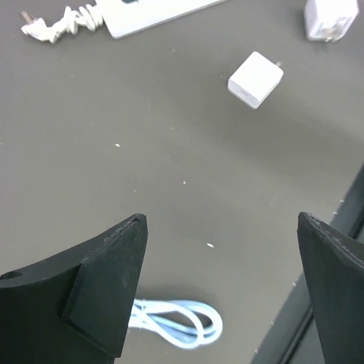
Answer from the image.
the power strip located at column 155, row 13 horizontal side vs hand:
left
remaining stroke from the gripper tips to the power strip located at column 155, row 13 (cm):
38.8
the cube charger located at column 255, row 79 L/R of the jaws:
right
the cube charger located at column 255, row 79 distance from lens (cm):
40.9
